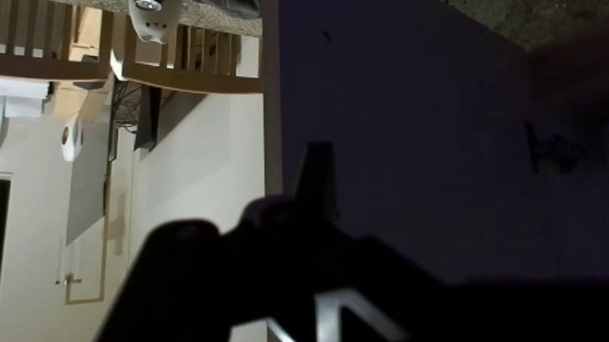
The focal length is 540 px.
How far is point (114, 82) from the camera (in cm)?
272.6
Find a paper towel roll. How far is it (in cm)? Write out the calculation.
Position in the image: (73, 133)
Edge pixels: (72, 117), (72, 161)
Size in pixels = 161 - 117 = 44 px
Actual size ≈ 27.6 cm
Depth = focal length × actual size / size in pixels = 540 × 27.6 / 44 = 338.7 cm
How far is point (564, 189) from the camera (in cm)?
65.5
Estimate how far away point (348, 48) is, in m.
0.400
